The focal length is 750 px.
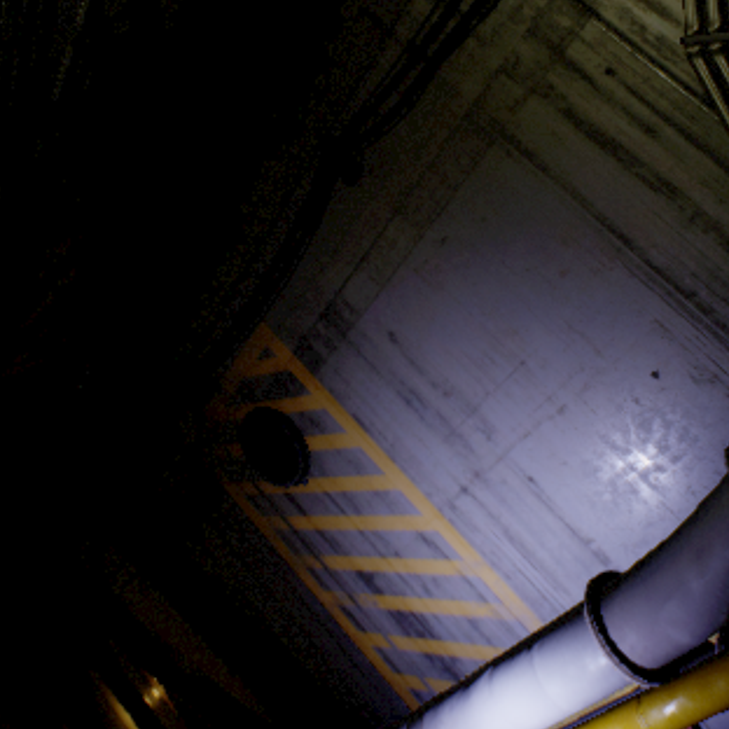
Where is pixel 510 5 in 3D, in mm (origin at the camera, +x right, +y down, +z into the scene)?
(972, -2376, 4595)

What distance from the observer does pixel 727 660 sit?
15.1 ft

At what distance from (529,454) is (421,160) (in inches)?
95.0

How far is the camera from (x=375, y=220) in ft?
19.3

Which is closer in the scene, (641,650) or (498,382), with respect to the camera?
(641,650)

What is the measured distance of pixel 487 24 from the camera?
4726 mm

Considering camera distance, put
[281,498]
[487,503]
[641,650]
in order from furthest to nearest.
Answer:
[281,498] > [487,503] > [641,650]

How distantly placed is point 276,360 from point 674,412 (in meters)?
3.50

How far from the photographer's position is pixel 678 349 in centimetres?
501

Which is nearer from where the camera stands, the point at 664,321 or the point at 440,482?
the point at 664,321

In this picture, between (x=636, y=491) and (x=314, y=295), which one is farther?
(x=314, y=295)

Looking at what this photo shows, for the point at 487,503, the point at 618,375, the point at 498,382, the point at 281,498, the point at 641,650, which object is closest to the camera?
the point at 641,650

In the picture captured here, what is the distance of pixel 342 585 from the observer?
7866 millimetres

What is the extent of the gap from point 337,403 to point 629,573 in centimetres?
296

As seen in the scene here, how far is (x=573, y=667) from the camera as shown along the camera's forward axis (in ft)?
16.4

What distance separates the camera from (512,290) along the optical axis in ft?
18.0

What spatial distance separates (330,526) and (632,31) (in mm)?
5232

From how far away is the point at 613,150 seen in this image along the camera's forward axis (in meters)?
4.66

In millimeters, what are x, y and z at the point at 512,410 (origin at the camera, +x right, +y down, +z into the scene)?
(1142, 294, 5924)

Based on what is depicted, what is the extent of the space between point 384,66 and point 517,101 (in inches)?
42.3

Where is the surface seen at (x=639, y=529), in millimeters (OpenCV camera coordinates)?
(1990, 1124, 5760)

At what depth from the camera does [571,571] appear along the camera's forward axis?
625cm

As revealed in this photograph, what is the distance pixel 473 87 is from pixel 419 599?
15.2 ft
